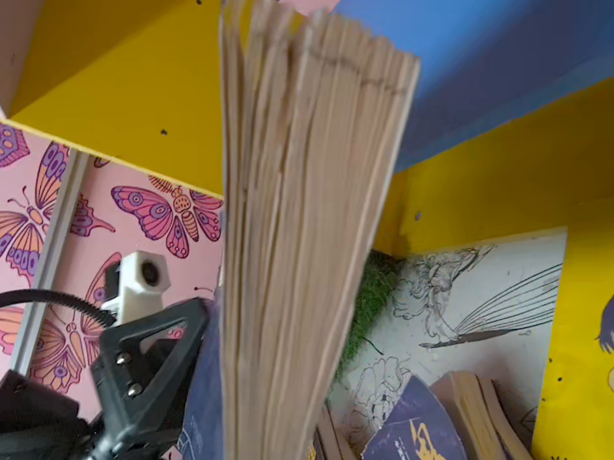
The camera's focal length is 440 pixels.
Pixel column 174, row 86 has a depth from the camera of 40.7 centimeters.
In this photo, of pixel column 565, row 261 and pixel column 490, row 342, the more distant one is pixel column 490, row 342.
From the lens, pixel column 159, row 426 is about 24.6 centimeters away.
